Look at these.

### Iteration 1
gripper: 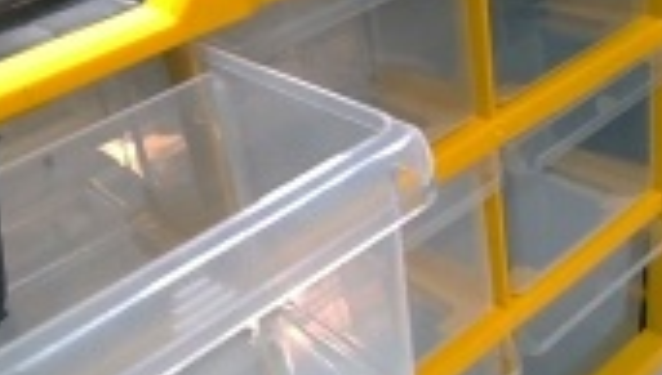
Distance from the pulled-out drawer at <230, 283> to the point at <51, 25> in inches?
5.0 inches.
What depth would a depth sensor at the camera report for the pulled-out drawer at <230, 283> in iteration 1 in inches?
5.9 inches.
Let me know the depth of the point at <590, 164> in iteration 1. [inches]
15.1 inches.

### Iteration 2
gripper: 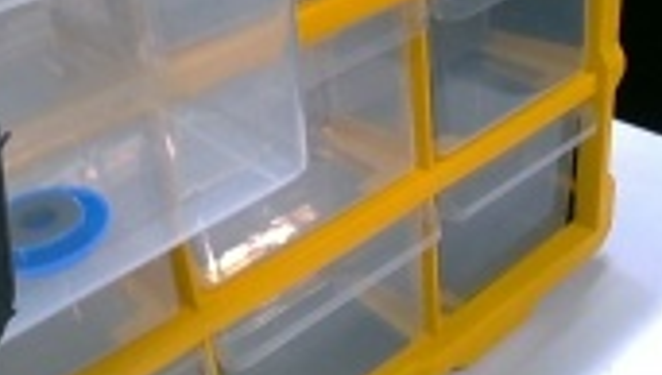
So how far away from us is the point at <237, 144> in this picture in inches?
7.2 inches.
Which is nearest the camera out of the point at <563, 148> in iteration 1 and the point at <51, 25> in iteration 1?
The point at <51, 25> in iteration 1.
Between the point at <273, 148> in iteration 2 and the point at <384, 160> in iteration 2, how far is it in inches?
5.5 inches.
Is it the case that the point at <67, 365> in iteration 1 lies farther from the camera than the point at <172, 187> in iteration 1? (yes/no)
No.
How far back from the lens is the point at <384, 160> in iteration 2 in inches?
12.8 inches.
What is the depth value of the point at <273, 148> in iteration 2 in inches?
7.4 inches.
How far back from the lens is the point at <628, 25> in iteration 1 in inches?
15.6 inches.
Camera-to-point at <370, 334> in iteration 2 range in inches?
14.6 inches.
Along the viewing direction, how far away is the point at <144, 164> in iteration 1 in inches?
8.8 inches.
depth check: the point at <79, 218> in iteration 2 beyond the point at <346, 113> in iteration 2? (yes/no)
No.
